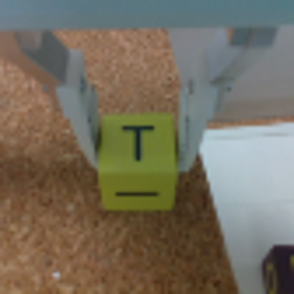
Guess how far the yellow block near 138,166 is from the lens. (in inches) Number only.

6

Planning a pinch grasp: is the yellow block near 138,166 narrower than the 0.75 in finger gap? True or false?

False

